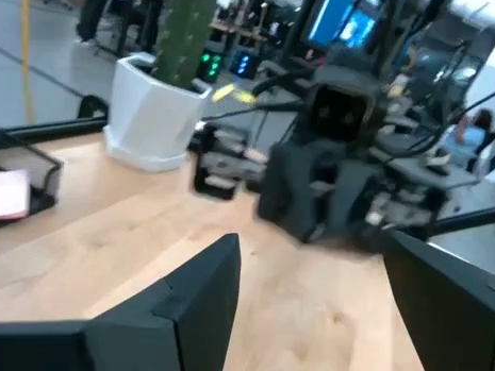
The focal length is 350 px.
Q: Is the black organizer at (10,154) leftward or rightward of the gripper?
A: Left.
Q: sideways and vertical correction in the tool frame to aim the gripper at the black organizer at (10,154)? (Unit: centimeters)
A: Left 31.1 cm, then down 4.5 cm.
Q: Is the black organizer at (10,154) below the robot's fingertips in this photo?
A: No.
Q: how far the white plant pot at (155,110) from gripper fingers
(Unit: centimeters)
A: Around 43.1 cm.
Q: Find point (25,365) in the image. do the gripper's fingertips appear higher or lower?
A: Higher.
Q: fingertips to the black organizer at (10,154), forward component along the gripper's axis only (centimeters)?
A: Around 27.2 cm.
